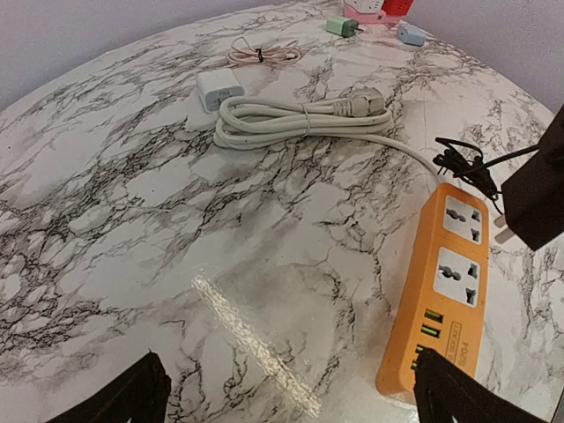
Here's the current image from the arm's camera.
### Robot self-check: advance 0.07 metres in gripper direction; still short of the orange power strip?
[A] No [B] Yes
A

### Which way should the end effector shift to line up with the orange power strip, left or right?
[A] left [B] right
B

